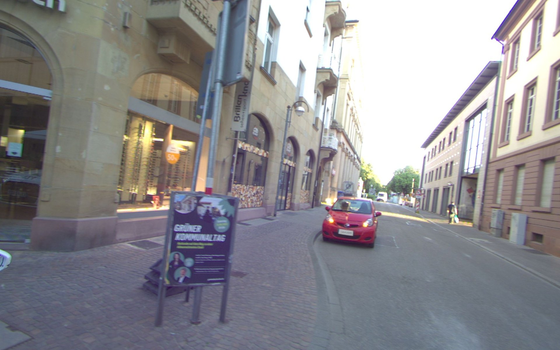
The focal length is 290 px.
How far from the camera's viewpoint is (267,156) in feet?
39.0

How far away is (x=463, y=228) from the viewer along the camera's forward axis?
21.0m

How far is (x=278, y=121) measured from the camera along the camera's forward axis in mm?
12037

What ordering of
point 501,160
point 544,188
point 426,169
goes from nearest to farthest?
point 544,188
point 501,160
point 426,169

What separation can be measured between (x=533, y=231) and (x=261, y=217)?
1277cm

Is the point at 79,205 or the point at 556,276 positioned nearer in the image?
the point at 79,205

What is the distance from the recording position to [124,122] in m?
5.05

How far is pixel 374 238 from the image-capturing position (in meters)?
8.40

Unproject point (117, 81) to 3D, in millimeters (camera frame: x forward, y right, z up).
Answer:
(4773, -2719, 1618)

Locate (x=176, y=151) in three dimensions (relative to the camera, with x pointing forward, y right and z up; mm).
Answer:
(6633, -2427, 704)

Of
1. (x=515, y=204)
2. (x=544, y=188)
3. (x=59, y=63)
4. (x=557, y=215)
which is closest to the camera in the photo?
(x=59, y=63)

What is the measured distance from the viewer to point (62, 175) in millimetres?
4311

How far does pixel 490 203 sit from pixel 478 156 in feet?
20.1

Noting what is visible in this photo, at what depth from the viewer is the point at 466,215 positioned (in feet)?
90.8

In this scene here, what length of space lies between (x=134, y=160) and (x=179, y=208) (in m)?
1.65

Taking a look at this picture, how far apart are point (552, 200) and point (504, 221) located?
468 cm

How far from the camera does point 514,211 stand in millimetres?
15675

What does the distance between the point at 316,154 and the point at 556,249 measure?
1247 centimetres

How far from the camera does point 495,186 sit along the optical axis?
18781mm

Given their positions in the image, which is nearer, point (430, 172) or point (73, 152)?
point (73, 152)

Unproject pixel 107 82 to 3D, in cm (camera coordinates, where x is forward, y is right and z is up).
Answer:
(462, -280, 156)

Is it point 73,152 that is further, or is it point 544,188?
point 544,188

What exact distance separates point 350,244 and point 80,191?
23.3 feet
